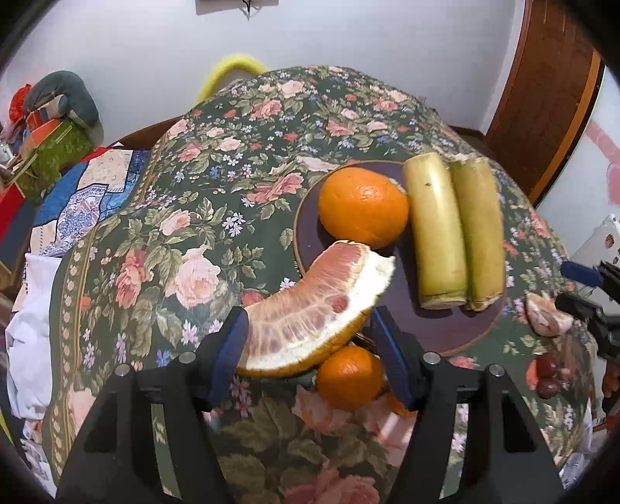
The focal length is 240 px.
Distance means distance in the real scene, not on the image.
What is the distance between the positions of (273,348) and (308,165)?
0.214 m

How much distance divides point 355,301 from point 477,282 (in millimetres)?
93

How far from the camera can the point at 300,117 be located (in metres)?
0.379

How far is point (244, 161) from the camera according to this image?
12.43 inches

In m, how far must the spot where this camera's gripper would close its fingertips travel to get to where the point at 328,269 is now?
0.027

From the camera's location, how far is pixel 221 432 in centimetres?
9.7

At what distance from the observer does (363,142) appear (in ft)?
1.127

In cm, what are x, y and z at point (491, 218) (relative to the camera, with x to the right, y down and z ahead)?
(12.6, -2.2, 13.0)

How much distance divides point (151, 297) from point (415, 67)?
1806 millimetres

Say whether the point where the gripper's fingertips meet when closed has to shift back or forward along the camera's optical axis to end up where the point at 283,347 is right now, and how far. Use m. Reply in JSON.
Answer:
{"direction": "back", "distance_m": 0.018}

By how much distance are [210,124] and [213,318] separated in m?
0.406

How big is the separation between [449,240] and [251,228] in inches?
5.92

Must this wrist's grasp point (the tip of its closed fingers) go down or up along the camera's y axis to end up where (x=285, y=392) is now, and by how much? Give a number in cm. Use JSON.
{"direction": "down", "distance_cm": 4.9}

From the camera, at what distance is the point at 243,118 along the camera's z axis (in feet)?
1.303

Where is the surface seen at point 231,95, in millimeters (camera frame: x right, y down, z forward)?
(-172, -332, 416)

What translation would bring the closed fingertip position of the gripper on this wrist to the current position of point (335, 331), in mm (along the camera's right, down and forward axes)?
(13, 5, -18)

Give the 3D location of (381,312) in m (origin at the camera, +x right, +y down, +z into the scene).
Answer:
(0.033, 0.029, 0.104)

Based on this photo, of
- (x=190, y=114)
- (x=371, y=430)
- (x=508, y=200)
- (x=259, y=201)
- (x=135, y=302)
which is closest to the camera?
(x=371, y=430)

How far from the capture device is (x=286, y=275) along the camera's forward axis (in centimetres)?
16.8

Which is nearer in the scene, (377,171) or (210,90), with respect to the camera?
(377,171)

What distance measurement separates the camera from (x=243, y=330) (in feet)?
0.343

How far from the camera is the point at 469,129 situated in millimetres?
1649

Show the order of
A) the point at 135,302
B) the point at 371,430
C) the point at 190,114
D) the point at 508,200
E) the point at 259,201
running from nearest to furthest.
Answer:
the point at 371,430, the point at 135,302, the point at 259,201, the point at 508,200, the point at 190,114

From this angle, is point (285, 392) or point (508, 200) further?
point (508, 200)

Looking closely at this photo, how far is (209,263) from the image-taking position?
167 mm

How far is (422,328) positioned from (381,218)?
8.2 cm
